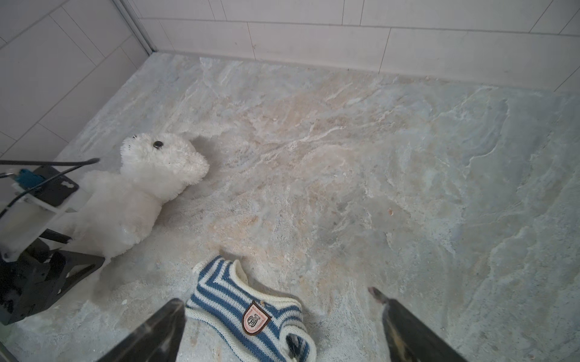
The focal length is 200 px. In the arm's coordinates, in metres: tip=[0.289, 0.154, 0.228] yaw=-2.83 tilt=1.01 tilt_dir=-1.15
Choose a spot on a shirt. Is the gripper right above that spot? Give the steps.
Shirt: pixel (238, 300)
Where the gripper would land: (305, 319)
Offset right in the picture ≈ -0.091 m
Offset up in the picture ≈ 0.023 m
Picture right, in the arm's axes = (cos(yaw), sin(yaw)) = (cos(-2.83), sin(-2.83)) = (-0.952, -0.307)
Picture up, in the arm's axes = (-sin(yaw), cos(yaw)) = (0.307, -0.952)
Move = offset right × picture right + offset up × picture up = -0.091 × (-0.952, -0.307) + 0.023 × (0.307, -0.952) = (0.094, 0.006) m
Target = tip + move = (0.289, 0.154) + (0.094, 0.006) = (0.383, 0.160) m
Length of the move = √(0.094² + 0.006²) = 0.094 m
Lined up (within 0.02 m)? 0.094 ≥ 0.02, so no
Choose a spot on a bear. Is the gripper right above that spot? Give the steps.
Bear: pixel (141, 188)
Where the gripper would land: (305, 319)
Offset right in the picture ≈ -0.269 m
Offset up in the picture ≈ 0.189 m
Picture right, in the arm's axes = (cos(yaw), sin(yaw)) = (cos(-2.83), sin(-2.83)) = (-0.952, -0.307)
Picture up, in the arm's axes = (-sin(yaw), cos(yaw)) = (0.307, -0.952)
Move = offset right × picture right + offset up × picture up = -0.269 × (-0.952, -0.307) + 0.189 × (0.307, -0.952) = (0.314, -0.097) m
Target = tip + move = (0.289, 0.154) + (0.314, -0.097) = (0.603, 0.057) m
Length of the move = √(0.314² + (-0.097)²) = 0.329 m
Lined up (within 0.02 m)? 0.329 ≥ 0.02, so no
